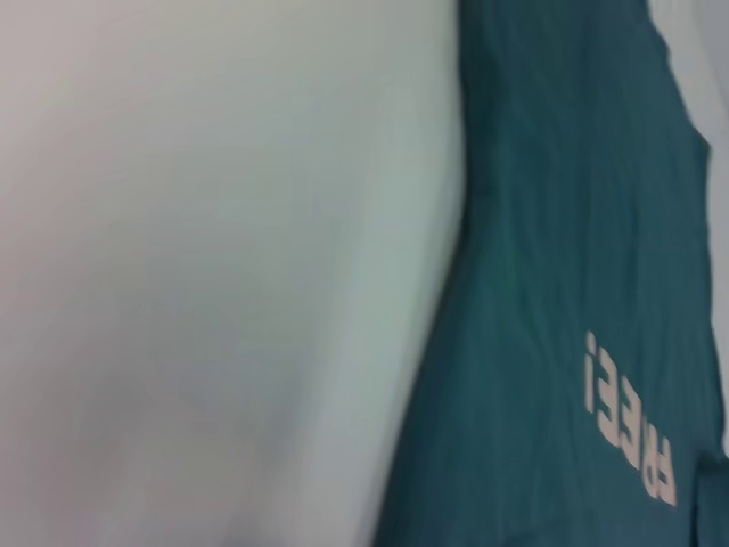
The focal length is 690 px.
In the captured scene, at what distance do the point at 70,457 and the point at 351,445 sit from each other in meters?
0.09

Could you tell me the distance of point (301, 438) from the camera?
0.19 metres

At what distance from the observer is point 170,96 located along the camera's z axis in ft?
0.58

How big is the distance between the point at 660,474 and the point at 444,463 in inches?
11.93

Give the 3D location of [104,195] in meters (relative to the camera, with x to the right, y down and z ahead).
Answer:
(-0.056, -0.018, 0.155)

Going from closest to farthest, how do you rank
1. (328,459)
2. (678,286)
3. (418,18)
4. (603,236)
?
1. (328,459)
2. (418,18)
3. (603,236)
4. (678,286)

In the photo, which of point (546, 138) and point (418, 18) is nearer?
point (418, 18)

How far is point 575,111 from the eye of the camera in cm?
46.5

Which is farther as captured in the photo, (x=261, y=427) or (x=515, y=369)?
(x=515, y=369)

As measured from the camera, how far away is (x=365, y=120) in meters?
0.25

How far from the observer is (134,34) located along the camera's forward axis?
0.17 m

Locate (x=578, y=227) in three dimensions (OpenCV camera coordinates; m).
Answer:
(0.134, -0.031, 0.424)

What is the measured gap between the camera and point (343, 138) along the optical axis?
9.39 inches

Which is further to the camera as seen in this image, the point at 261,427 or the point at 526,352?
the point at 526,352

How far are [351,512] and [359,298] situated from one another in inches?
2.64

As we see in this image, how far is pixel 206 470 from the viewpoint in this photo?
0.17m

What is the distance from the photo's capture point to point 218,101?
0.624ft

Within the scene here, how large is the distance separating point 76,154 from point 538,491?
0.24 m

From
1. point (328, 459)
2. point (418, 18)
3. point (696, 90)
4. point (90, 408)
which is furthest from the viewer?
point (696, 90)

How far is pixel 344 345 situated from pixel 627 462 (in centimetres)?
28.0

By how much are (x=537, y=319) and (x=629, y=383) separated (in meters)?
0.15

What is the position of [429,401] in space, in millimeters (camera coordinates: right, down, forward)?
(26, 44, 248)

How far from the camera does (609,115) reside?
53.3 centimetres
